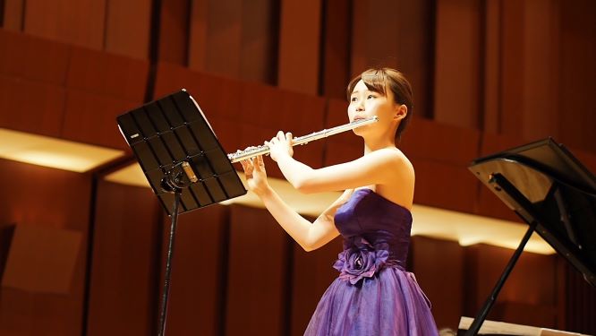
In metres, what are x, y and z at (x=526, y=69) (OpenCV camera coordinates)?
(1.67, -0.72, 13.73)

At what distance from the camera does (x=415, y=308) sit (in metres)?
5.34

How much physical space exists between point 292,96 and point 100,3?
1.26 m

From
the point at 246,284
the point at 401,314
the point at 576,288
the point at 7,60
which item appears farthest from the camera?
the point at 576,288

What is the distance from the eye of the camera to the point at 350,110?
19.0 ft

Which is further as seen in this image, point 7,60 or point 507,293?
point 507,293

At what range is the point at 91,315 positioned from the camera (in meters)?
10.3

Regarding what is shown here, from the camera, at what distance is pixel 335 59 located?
42.0 ft

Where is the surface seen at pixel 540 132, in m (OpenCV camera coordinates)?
(1.76, -0.26, 13.66)

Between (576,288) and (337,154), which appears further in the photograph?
(576,288)

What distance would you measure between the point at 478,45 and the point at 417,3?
1.82 ft

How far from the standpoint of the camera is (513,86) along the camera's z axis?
1344 centimetres

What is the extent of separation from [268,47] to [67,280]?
9.41 feet

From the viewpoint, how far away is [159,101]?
546 cm

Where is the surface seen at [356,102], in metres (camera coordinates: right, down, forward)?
(0.18, -0.20, 5.79)

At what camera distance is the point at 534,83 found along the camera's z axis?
1375 cm

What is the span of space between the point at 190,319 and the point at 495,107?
3.43m

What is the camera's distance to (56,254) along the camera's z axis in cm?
1005

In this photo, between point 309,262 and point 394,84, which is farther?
point 309,262

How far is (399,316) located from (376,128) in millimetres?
704

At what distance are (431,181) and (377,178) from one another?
5970mm

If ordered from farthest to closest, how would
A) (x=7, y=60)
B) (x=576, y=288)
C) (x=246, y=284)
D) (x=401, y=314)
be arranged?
1. (x=576, y=288)
2. (x=246, y=284)
3. (x=7, y=60)
4. (x=401, y=314)

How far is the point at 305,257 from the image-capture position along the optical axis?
38.9 ft
